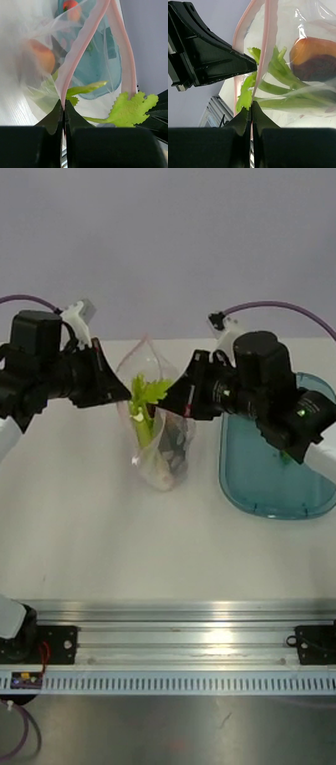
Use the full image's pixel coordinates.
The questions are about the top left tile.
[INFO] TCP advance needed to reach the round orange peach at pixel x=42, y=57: 27 centimetres.
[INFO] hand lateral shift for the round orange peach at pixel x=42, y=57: Left by 8 centimetres.
